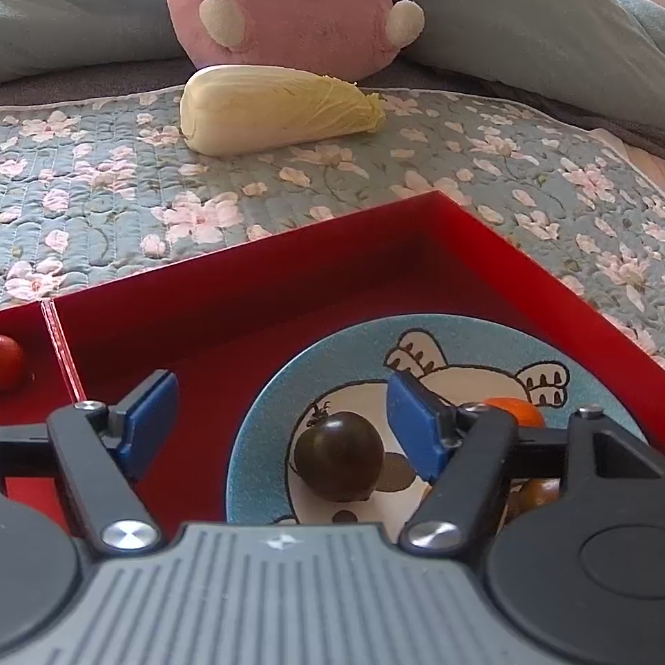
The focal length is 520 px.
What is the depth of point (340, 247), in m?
0.286
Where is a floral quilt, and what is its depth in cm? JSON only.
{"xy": [8, 214], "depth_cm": 36.7}
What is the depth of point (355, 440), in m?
0.197
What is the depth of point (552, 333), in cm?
25.4
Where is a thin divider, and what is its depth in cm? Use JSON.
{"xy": [62, 352], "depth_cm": 18.7}
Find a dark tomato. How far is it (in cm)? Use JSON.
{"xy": [338, 454], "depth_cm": 19.4}
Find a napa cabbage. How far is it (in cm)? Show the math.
Location: (277, 117)
Endpoints: (276, 66), (285, 146)
Size in the image = sqrt((285 - 276)^2 + (146 - 66)^2) = 81 px
True size: about 7.5 cm
Depth = focal length * true size / size in the image = 520 * 7.5 / 81 = 48.1 cm
